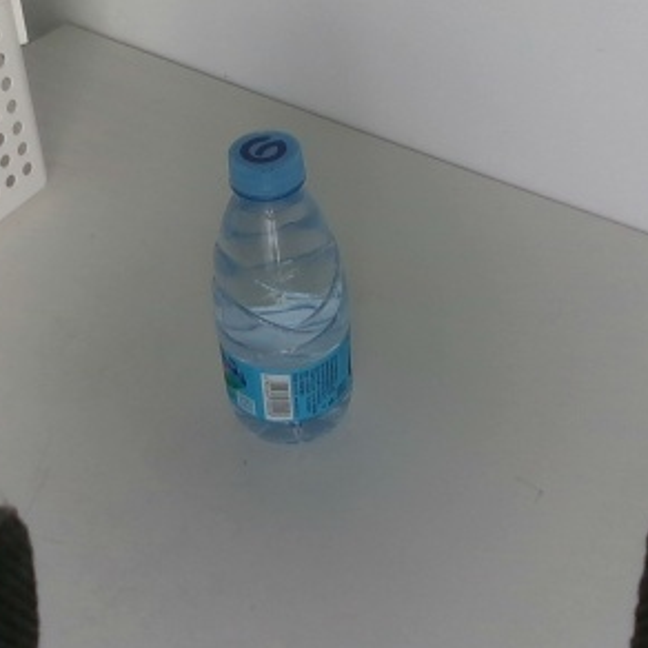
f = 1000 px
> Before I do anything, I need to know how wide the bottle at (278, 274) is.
60 millimetres.
